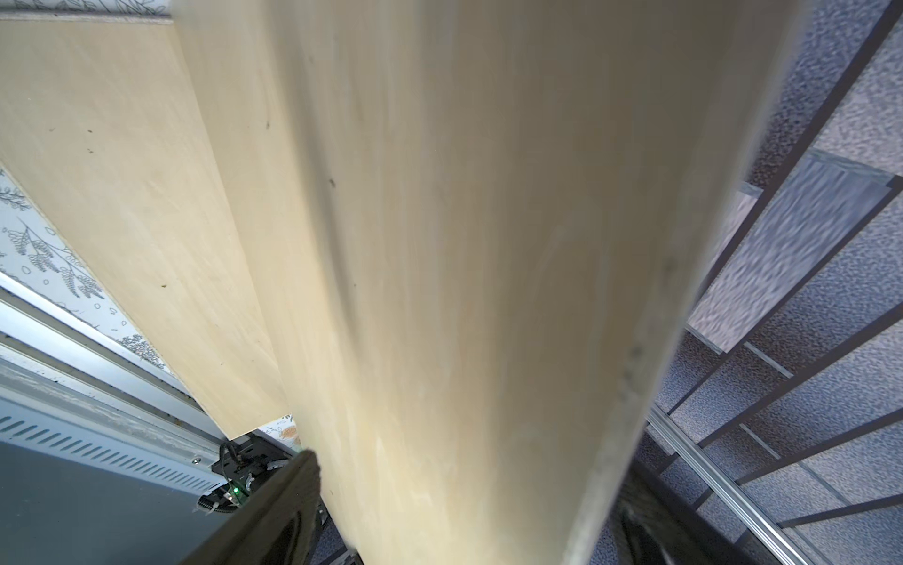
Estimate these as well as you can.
Query: I need the offset from my fingertips to the plywood board at [105, 146] along my own left/right, up/down and forward/back axes. Answer in cm. Leave out the unit. Positive means right and down and forward.
Result: -24.0, -6.7, +16.9
